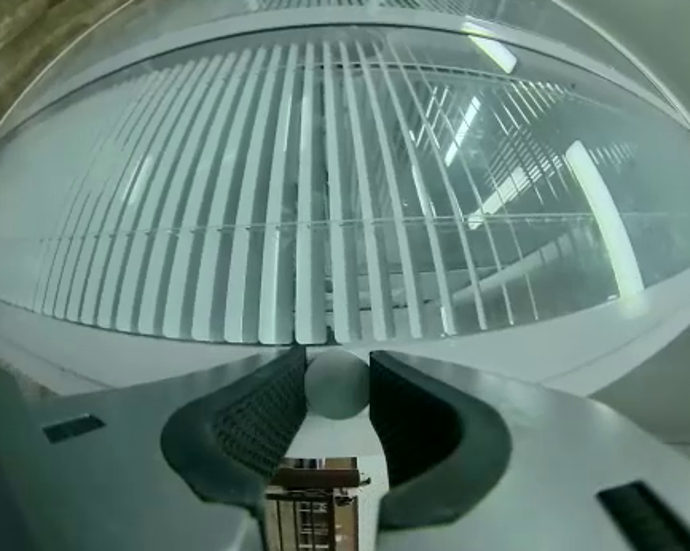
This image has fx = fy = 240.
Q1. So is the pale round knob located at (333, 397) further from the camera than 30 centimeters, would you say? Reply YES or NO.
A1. NO.

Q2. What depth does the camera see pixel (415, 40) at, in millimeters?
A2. Looks like 224 millimeters.

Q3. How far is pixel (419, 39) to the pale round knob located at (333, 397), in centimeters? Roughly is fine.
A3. ~41 centimeters

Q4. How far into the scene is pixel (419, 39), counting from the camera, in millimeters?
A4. Pixel (419, 39) sits about 224 millimeters away.

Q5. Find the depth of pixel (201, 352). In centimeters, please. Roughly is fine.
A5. 11 centimeters from the camera.

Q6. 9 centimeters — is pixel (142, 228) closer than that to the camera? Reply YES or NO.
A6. NO.

